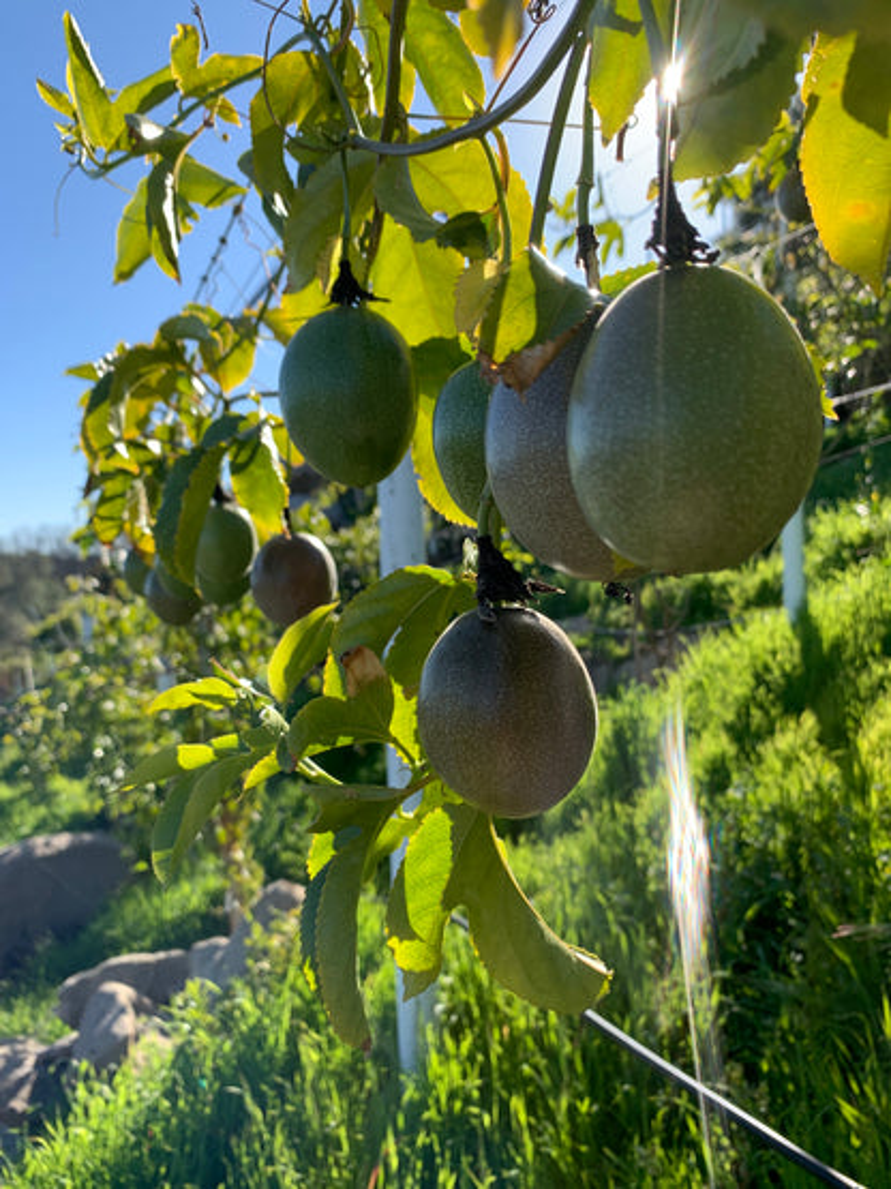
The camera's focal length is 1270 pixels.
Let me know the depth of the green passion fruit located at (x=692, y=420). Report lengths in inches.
approx. 10.6 inches
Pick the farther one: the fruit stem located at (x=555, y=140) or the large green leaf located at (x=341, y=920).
the large green leaf
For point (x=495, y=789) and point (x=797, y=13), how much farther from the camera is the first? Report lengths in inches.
approx. 4.3 inches
